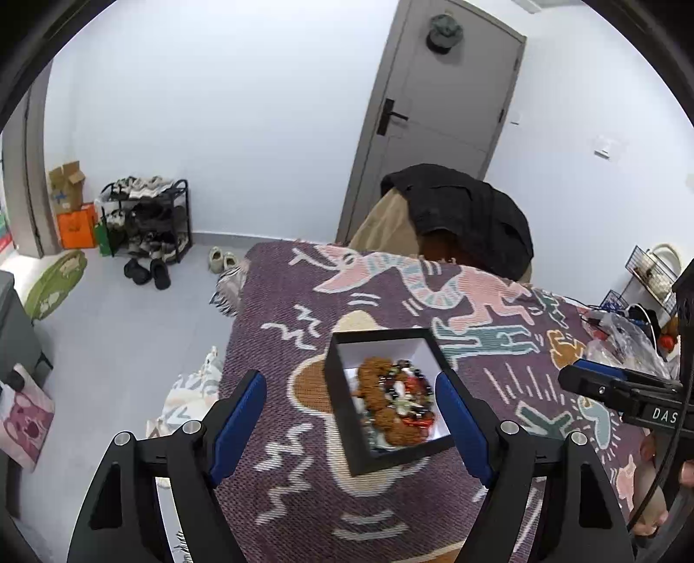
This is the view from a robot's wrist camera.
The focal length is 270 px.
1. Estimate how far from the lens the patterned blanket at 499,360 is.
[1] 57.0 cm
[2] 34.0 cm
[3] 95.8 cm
[2]
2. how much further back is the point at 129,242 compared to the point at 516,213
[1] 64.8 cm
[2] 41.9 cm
[1]
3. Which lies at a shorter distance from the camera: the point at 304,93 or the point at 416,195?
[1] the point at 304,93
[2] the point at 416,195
[2]
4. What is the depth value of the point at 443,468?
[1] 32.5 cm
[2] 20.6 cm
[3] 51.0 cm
[2]
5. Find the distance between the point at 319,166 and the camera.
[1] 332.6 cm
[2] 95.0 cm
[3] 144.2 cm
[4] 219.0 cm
[3]
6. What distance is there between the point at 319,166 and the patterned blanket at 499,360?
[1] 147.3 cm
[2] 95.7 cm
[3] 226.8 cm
[1]
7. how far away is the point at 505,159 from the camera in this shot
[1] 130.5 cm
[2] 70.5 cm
[1]
